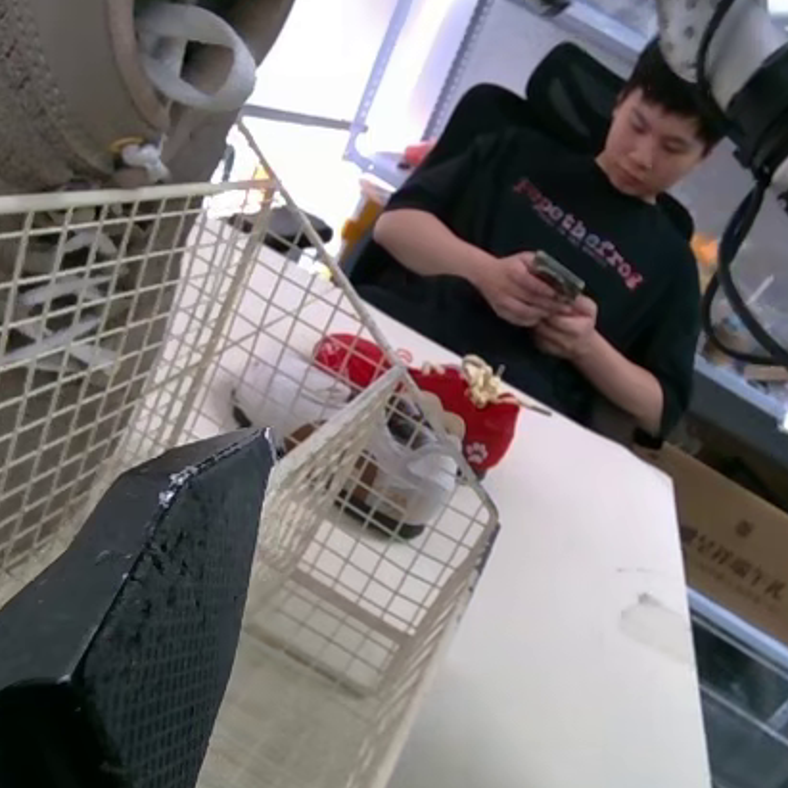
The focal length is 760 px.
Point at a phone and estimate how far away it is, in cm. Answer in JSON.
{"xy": [568, 286], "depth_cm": 91.1}
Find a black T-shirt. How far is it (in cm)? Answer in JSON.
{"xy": [516, 194], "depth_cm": 117.7}
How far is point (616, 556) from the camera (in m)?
0.58
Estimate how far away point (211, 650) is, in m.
0.08
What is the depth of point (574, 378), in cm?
112.7
